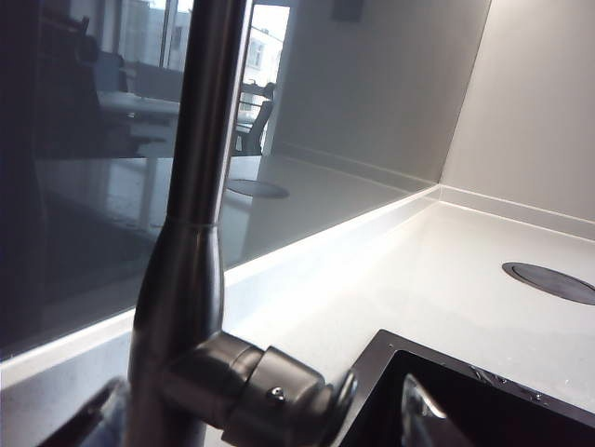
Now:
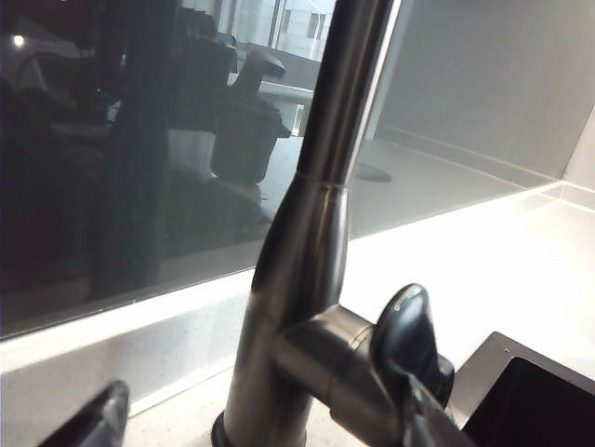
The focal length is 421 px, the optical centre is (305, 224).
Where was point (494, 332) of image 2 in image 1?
[380, 330]
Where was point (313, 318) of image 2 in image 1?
[197, 348]
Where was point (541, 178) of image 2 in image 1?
[422, 183]
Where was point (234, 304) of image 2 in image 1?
[123, 342]
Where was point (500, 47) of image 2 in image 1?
[368, 74]
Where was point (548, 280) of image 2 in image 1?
[428, 276]
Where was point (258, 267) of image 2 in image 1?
[139, 306]
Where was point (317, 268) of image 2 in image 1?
[195, 302]
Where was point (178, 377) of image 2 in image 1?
hidden
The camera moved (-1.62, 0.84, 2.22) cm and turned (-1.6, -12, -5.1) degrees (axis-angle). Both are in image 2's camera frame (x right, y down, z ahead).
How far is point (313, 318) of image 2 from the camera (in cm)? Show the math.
In image 1: (197, 348)
Lens distortion: small
Corrected for the turn = (197, 348) rotated by (1.6, 12, 5.1) degrees = (278, 326)
Shift in x = 278 - 313 = -35 px
Pixels from centre = 278 - 305 = -27 px
Depth = (focal length * move right - pixels from centre * move ahead) / shift = (421 * (-1.62) - (-27) * 2.22) / (-35) = (-682.02 - (-59.94)) / (-35) = -622.08 / (-35) = 17.8 cm
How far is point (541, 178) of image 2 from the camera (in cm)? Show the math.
In image 1: (422, 183)
Lens distortion: small
Corrected for the turn = (422, 183) rotated by (1.6, 12, 5.1) degrees = (529, 183)
Shift in x = 529 - 541 = -12 px
Pixels from centre = 529 - 305 = 224 px
Depth = (focal length * move right - pixels from centre * move ahead) / shift = (421 * (-1.62) - 224 * 2.22) / (-12) = (-682.02 - 497.28) / (-12) = -1179.3 / (-12) = 98.3 cm
